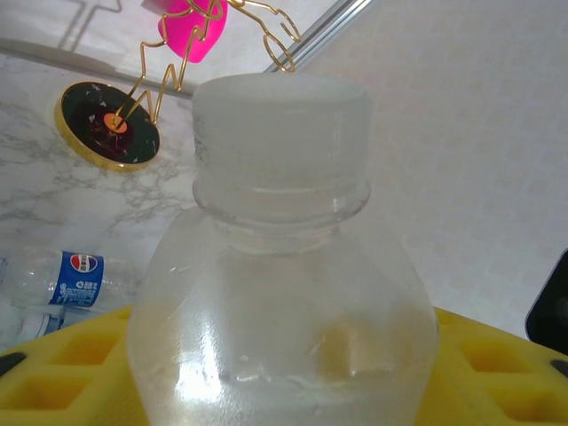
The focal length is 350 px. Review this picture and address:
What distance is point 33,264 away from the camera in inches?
13.61

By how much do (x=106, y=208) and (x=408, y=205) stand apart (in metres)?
0.534

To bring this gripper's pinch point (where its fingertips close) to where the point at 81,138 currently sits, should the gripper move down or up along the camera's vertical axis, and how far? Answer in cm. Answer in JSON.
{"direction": "up", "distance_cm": 13.1}

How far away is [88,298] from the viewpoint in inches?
14.53

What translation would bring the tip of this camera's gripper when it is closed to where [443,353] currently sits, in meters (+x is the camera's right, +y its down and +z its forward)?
(0.030, -0.002, -0.029)

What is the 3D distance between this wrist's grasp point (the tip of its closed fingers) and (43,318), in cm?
34.5

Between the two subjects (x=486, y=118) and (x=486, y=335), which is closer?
(x=486, y=335)

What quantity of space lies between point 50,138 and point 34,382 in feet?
1.671

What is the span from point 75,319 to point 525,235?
658 mm

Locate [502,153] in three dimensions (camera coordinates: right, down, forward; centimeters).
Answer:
(37.3, -9.9, 58.5)

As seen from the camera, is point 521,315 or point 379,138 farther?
point 379,138

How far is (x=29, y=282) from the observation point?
0.346 metres

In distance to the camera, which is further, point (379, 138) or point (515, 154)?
point (379, 138)

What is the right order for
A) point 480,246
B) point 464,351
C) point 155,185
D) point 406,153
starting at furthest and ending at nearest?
point 406,153 → point 480,246 → point 155,185 → point 464,351

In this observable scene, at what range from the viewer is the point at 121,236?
48.1cm

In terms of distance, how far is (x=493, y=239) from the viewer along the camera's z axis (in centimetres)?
60.1

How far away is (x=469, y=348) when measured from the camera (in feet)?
0.228

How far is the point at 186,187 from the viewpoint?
0.616 metres

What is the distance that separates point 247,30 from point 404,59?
12.18 inches

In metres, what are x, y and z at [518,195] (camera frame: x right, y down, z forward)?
(0.394, -0.026, 0.575)

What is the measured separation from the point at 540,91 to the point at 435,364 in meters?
0.652

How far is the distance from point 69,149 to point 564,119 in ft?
2.427

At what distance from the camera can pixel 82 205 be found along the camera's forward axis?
460 mm

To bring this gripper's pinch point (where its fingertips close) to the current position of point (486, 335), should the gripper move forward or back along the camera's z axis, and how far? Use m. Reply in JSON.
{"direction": "back", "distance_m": 0.023}

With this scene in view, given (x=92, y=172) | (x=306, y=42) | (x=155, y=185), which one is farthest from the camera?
(x=306, y=42)

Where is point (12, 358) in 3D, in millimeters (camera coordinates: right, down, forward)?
(-50, 27, 64)

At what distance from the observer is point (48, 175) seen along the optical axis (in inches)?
17.47
